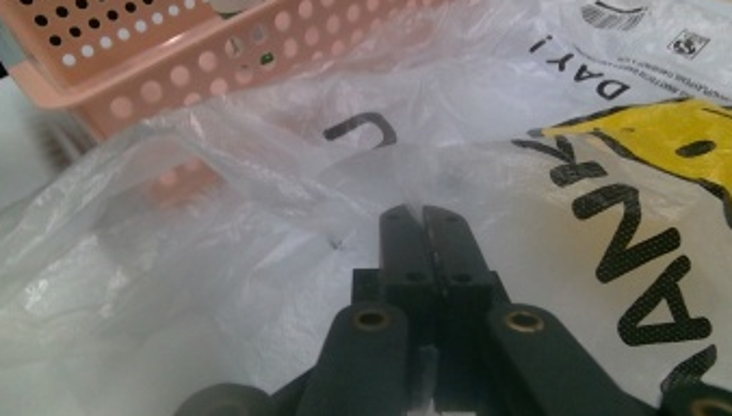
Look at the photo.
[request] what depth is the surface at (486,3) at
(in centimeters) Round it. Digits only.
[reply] 32
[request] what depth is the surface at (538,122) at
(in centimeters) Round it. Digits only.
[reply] 25
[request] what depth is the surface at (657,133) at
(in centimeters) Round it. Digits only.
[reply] 21
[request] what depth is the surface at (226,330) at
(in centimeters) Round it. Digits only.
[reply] 21
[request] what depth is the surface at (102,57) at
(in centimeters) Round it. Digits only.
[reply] 38
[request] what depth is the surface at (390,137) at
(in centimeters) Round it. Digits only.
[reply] 26
